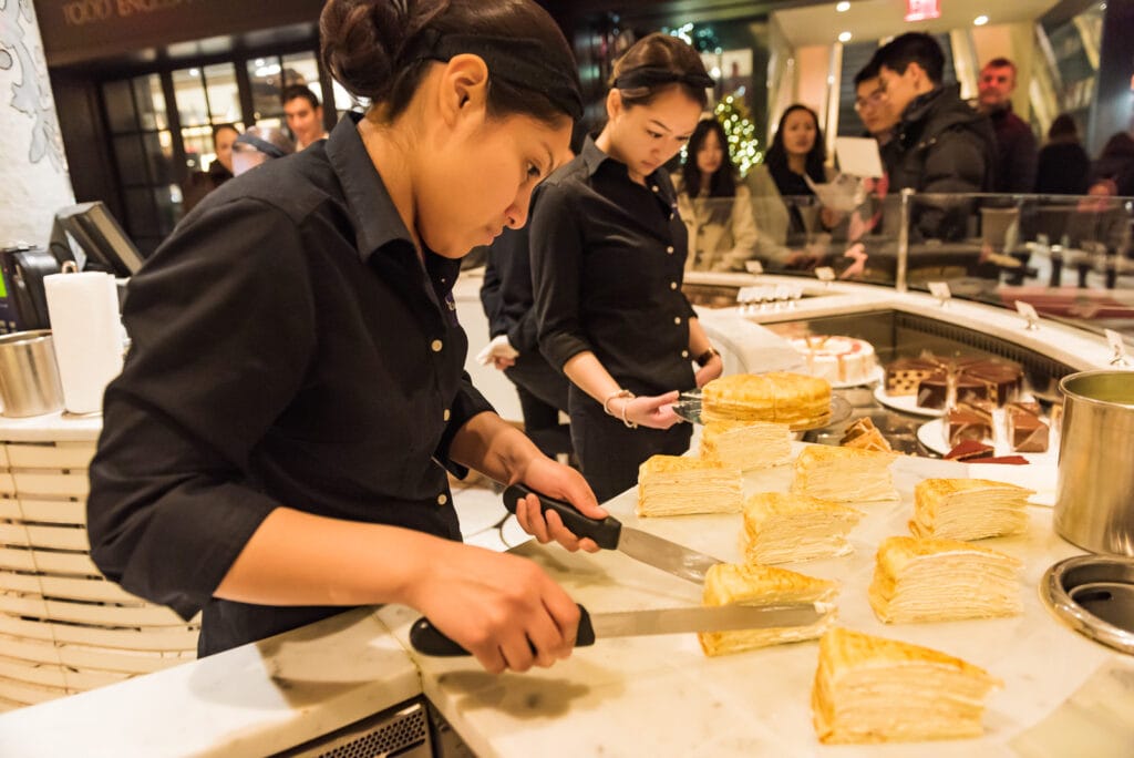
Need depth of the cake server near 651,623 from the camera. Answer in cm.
82.2cm
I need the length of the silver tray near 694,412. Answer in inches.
10.2in
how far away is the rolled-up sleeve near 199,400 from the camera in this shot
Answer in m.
0.723m
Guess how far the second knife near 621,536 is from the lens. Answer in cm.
98.8cm
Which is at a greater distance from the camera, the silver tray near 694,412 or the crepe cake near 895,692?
the silver tray
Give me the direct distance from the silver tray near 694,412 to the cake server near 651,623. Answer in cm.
71.4cm
